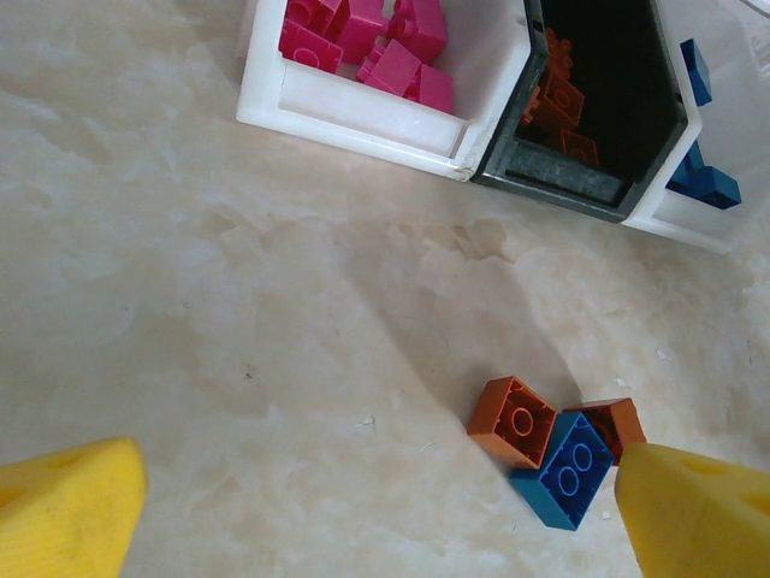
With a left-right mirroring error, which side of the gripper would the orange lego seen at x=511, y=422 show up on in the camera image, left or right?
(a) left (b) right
a

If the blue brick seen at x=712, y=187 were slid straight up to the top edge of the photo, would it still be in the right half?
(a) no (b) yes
b

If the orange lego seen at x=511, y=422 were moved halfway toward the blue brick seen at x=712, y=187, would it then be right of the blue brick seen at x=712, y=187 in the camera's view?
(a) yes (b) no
b

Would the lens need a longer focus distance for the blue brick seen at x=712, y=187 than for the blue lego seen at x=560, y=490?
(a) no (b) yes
b

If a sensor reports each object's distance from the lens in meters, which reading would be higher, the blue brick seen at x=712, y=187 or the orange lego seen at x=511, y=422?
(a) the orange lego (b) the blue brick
b

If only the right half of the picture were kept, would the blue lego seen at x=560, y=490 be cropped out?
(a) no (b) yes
a

